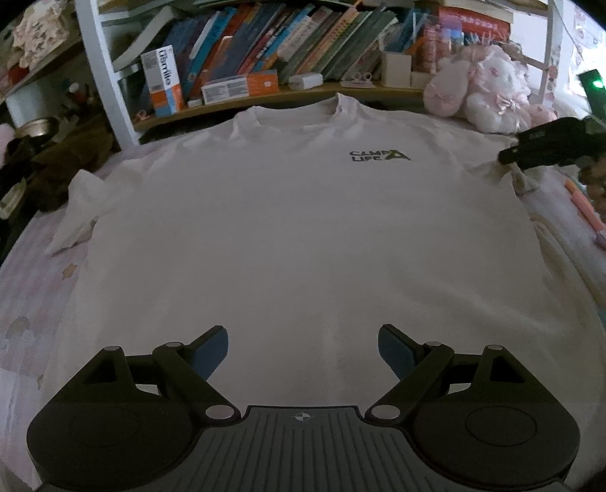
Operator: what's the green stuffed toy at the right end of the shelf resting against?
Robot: toy is pink/white, not green
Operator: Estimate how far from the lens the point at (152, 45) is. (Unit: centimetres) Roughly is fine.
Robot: 38
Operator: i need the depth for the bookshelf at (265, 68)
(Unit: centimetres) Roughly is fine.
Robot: 46
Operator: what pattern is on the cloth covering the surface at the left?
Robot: pale checks with small printed motifs
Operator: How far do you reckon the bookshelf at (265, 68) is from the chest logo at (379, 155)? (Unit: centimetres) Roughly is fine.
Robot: 33
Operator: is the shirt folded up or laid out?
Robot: It's laid out flat and spread open, not folded up.
